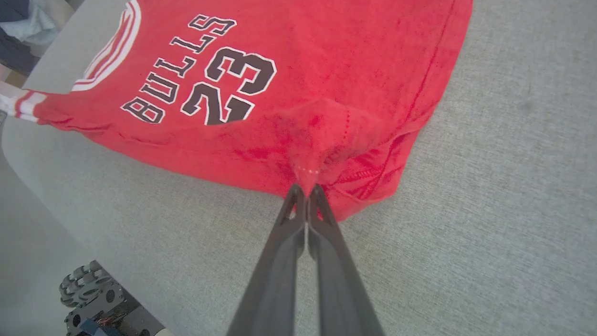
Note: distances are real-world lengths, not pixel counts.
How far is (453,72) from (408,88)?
0.123ft

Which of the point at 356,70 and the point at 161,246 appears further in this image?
the point at 161,246

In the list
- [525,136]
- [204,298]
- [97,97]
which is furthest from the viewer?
[97,97]

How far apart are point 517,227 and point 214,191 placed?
0.724 feet

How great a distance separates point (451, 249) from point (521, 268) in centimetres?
3.9

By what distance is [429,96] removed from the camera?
0.571ft

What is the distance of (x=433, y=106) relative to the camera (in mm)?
169

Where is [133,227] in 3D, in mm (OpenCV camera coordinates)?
(-166, 61, 234)

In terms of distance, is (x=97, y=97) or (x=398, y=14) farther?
(x=97, y=97)

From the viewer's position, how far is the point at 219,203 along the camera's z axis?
8.08 inches

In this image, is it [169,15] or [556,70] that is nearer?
[556,70]

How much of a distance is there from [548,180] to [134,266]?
342 mm

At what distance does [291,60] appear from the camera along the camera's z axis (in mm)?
218

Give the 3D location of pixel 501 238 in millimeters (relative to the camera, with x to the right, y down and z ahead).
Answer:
(125, 44, 142)

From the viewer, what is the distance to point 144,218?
0.758 feet

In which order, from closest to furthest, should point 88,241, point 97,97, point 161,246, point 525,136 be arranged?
point 525,136, point 161,246, point 88,241, point 97,97

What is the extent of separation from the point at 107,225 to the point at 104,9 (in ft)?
1.22

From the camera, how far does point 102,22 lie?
0.36 m

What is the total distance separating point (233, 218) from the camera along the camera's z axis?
19.8cm

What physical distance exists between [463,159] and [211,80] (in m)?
0.23

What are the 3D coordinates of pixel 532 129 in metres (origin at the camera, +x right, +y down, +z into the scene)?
(0.159, -0.026, 0.154)

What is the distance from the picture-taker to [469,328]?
0.14 meters

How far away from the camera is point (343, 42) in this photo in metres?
0.21
